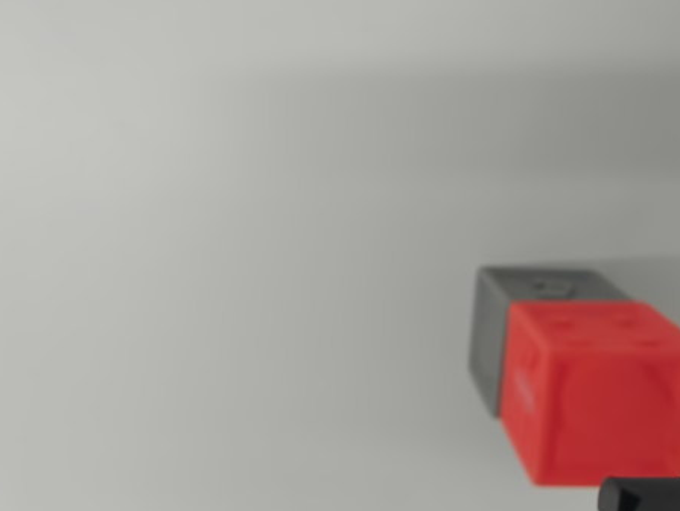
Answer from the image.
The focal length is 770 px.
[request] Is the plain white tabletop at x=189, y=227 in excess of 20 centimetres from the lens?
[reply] Yes
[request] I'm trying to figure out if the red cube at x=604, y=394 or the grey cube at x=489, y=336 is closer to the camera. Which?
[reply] red cube
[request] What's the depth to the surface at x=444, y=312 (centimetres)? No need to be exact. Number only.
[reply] 37
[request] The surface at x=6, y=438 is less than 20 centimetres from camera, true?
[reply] No
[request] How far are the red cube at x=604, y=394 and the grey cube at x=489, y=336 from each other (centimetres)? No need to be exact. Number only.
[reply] 8
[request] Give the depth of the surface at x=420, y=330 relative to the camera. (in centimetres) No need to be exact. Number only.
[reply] 37
